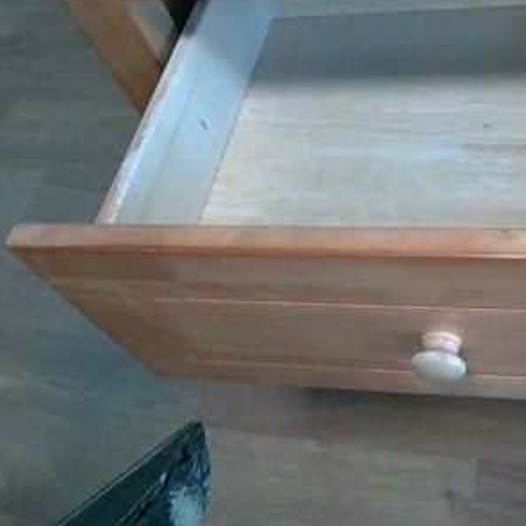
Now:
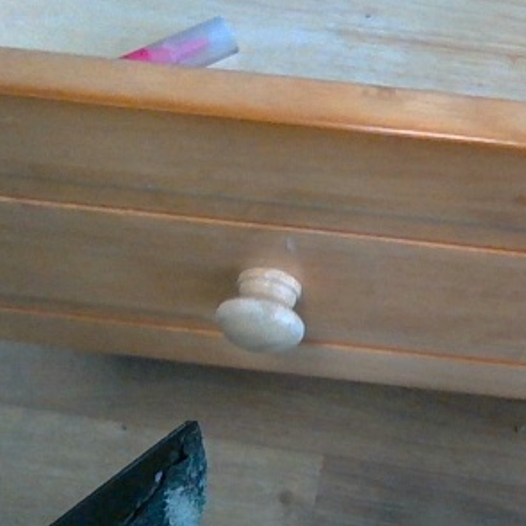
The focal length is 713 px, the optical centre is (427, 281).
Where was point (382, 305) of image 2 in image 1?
[514, 348]
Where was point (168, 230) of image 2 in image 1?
[380, 314]
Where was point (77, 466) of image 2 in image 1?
[287, 475]
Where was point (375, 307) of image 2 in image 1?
[509, 349]
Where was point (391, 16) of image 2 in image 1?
[503, 129]
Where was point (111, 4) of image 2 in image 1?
[307, 144]
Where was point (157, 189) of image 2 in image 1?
[376, 293]
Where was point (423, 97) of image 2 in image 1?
out of view
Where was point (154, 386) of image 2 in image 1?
[338, 410]
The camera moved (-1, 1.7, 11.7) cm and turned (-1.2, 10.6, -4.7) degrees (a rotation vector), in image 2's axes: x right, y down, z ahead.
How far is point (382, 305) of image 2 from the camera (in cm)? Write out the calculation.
Same point in image 1: (514, 348)
Lens distortion: small
With the camera's turn undone = (514, 348) rotated by (1.2, -10.6, 4.7) degrees = (377, 334)
Shift in y = 334 - 305 = 29 px
Pixels from centre = 334 - 281 = 53 px
Depth = (focal length * move down - pixels from centre * move ahead) / shift = (713 * 1.7 - 53 * 11.7) / 29 = (1212.1 - 620.1) / 29 = 592 / 29 = 20.4 cm
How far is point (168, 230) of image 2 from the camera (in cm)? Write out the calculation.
Same point in image 1: (380, 314)
Lens distortion: small
With the camera's turn undone = (380, 314) rotated by (1.2, -10.6, 4.7) degrees = (242, 290)
Shift in x = 242 - 168 = 74 px
Pixels from centre = 242 - 427 = -185 px
Depth = (focal length * move right - pixels from centre * move ahead) / shift = (713 * (-1) - (-185) * 11.7) / 74 = (-713 - (-2164.5)) / 74 = 1451.5 / 74 = 19.6 cm
